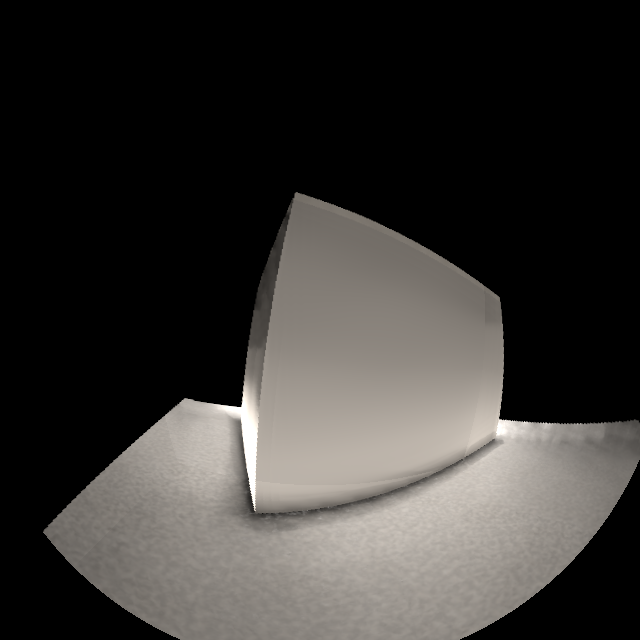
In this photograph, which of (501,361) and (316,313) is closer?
(316,313)

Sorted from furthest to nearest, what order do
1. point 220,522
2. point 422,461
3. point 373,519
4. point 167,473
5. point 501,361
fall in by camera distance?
point 501,361
point 422,461
point 167,473
point 373,519
point 220,522

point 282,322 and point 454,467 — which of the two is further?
point 454,467

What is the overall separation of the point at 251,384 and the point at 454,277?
9.069ft

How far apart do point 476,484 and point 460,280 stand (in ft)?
8.299

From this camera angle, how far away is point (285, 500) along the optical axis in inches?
45.64

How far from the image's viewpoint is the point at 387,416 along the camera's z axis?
159.6cm

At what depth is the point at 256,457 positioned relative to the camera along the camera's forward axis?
1165 mm

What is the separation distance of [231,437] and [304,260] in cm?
261.3

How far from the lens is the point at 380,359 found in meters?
1.650

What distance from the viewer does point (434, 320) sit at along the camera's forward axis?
2.000 metres

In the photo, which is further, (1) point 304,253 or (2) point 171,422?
(2) point 171,422

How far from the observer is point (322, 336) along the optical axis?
1.490 metres

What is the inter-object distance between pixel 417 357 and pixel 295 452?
1.352 metres

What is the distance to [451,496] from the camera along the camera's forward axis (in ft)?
3.941

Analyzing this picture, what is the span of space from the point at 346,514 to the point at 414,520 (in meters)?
0.555

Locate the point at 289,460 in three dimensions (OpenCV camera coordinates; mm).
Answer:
(-215, 989, 1242)

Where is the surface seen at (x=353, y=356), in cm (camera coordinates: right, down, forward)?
(25.3, 27.6, 155.9)

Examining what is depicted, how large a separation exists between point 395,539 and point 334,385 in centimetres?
129.2

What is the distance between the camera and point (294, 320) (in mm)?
1431

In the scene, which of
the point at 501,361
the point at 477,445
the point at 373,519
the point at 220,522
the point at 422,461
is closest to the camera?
the point at 220,522

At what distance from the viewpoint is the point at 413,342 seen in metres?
1.826

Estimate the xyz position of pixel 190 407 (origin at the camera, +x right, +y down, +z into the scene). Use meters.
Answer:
(-2.573, 1.738, 3.381)
